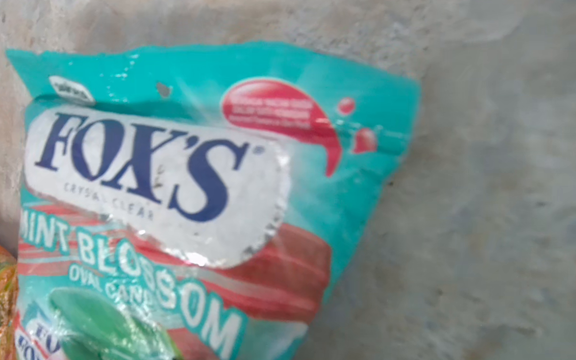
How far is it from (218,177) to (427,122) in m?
0.053

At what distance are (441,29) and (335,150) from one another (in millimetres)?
41

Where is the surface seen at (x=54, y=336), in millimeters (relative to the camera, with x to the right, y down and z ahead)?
(-66, 42, 77)

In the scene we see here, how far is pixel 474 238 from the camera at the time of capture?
0.285 feet

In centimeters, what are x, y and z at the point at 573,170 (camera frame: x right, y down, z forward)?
(5.6, -0.1, 8.1)

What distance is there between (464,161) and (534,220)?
0.017m

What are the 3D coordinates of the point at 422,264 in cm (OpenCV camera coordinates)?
(3.2, 2.0, 9.0)

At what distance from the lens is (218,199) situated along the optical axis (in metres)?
0.066

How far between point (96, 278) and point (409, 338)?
8.3 cm

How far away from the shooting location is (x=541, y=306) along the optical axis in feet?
0.273

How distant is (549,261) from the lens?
0.083m

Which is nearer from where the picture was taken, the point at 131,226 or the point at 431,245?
the point at 131,226

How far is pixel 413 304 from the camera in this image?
3.59 inches

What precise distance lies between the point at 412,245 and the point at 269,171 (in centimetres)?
4.5

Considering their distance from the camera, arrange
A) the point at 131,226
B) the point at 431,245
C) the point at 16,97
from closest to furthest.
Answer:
1. the point at 131,226
2. the point at 431,245
3. the point at 16,97

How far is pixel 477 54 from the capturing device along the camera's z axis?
0.086m

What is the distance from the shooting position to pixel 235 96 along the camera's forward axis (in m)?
0.074

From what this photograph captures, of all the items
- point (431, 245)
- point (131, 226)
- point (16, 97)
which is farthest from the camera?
point (16, 97)

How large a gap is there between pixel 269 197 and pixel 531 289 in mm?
62

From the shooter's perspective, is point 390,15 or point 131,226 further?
point 390,15

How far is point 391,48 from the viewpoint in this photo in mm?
91

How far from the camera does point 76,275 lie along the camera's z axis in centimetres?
7.5
